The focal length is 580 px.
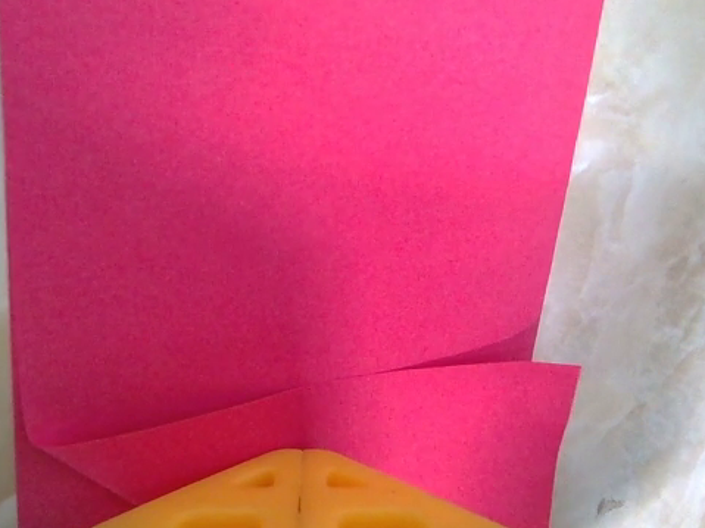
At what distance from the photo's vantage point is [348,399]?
0.311ft

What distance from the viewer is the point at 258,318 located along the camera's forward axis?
0.264 feet

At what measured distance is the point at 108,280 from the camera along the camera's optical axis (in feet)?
0.218

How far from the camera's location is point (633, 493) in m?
0.174

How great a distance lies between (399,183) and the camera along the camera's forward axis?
89 millimetres

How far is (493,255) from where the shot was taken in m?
0.107

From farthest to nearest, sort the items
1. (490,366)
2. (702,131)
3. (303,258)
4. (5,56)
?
(702,131), (490,366), (303,258), (5,56)

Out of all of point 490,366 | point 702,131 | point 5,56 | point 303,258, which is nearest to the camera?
point 5,56

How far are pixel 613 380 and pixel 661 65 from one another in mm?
73

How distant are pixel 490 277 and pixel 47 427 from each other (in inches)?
3.02

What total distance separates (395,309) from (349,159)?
0.027 meters

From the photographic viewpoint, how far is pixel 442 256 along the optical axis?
0.326 feet

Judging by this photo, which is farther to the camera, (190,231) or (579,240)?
(579,240)

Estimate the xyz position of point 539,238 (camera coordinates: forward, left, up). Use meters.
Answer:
(0.114, -0.035, 0.005)

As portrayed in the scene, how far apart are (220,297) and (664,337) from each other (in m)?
0.128

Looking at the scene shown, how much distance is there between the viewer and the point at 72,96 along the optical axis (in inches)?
2.32

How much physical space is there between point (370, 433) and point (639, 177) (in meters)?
0.080

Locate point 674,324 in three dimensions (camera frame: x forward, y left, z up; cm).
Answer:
(15.8, -8.3, -1.6)

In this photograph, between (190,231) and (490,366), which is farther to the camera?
(490,366)

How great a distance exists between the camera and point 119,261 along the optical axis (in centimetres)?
6.7

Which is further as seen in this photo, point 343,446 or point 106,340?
point 343,446

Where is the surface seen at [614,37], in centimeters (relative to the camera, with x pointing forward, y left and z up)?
(11.0, -4.8, 4.1)
